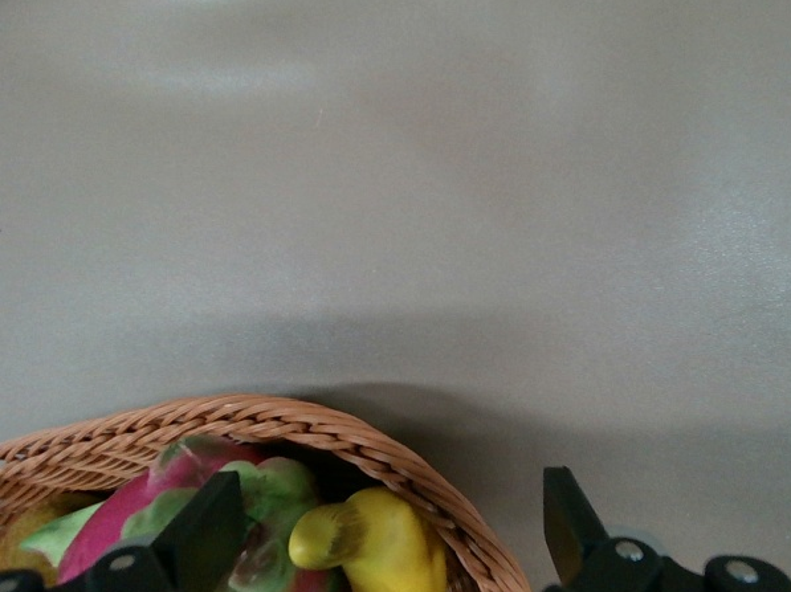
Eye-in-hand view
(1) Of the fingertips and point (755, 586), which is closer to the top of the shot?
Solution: The fingertips.
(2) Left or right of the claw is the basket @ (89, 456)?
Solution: Left!
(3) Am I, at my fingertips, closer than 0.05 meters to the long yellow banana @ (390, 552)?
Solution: Yes.
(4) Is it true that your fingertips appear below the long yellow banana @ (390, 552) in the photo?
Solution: No.
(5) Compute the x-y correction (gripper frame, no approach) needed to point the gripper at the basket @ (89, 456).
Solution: 147 millimeters to the left, then 25 millimeters down.
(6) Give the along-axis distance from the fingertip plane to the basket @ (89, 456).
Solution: Approximately 73 millimeters.
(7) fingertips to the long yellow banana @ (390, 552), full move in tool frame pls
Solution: 2 millimeters to the left, then 33 millimeters down, then 11 millimeters forward.
